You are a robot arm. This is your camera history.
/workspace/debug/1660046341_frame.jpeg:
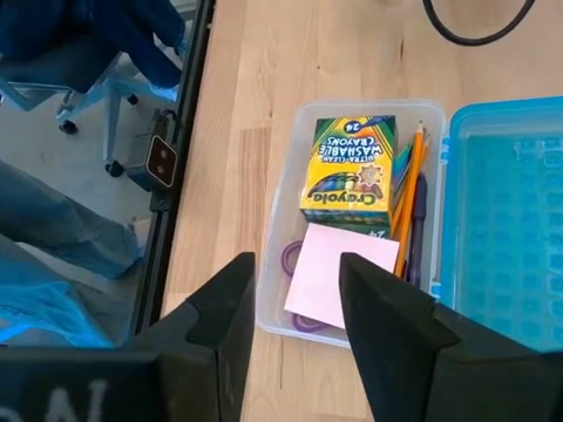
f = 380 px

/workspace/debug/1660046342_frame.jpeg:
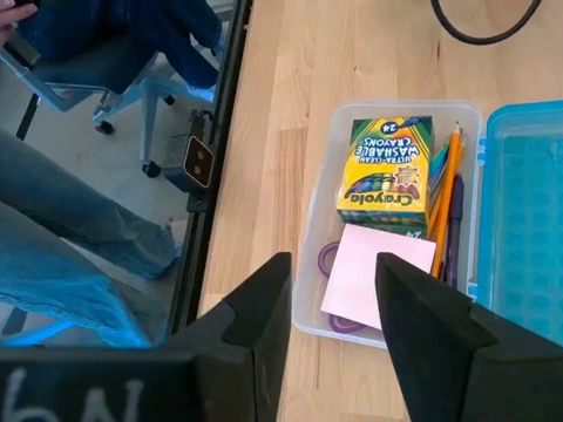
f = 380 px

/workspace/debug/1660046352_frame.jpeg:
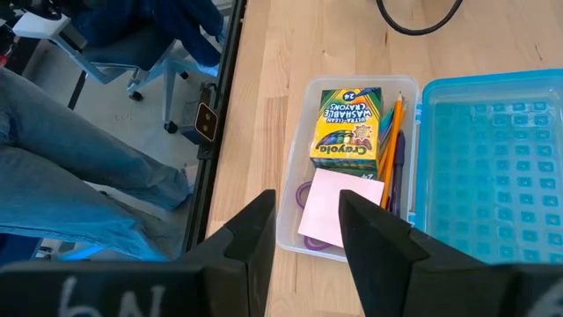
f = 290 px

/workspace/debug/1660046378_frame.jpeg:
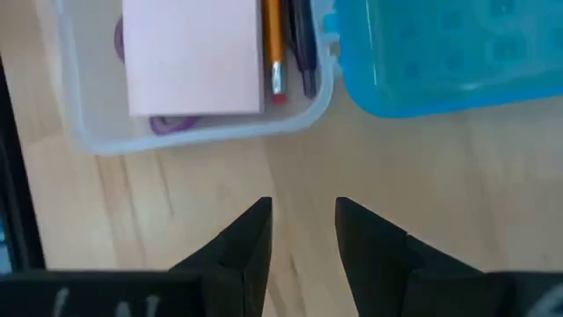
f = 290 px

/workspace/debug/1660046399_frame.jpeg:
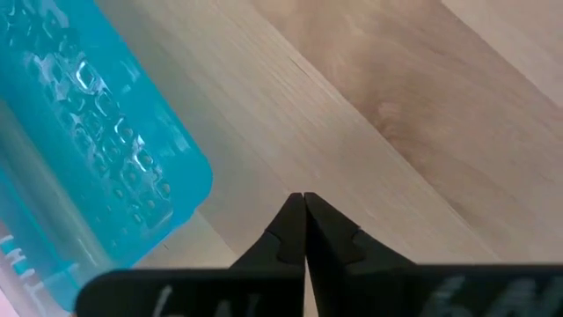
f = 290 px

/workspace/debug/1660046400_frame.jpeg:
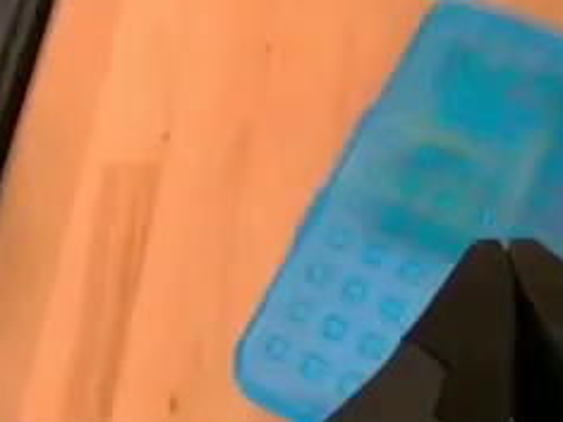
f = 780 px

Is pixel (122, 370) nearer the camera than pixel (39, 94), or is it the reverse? Pixel (122, 370)
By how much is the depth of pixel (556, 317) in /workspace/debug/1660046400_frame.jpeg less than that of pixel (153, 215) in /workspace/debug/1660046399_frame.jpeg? 7.8 cm
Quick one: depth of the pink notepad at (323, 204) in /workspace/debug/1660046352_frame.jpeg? Approx. 31.2 cm
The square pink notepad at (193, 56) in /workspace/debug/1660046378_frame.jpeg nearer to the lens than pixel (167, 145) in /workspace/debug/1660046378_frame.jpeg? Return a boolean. True
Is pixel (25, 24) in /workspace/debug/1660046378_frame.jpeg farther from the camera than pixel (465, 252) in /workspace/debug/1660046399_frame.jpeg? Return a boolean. True
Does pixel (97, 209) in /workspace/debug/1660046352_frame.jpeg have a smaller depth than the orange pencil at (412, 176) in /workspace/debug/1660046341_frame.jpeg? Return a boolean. False
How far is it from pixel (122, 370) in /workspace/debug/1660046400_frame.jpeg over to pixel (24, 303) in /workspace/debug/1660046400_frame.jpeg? Approx. 6.6 cm
